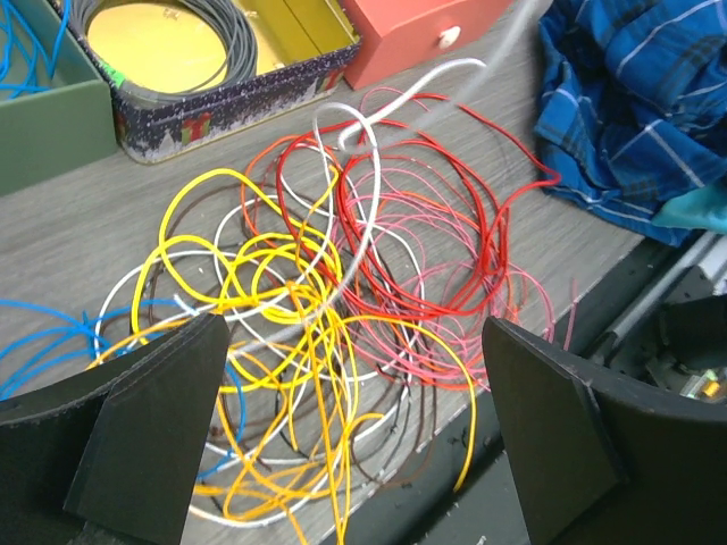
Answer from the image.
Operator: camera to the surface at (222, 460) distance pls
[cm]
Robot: 24.1 cm.
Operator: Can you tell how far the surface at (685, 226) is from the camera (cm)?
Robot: 43.8 cm.
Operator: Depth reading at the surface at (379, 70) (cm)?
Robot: 35.5 cm.
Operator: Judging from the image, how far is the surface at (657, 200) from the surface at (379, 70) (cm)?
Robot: 28.6 cm.
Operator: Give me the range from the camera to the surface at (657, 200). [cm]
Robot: 41.7 cm.
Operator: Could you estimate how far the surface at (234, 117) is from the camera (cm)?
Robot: 28.6 cm.
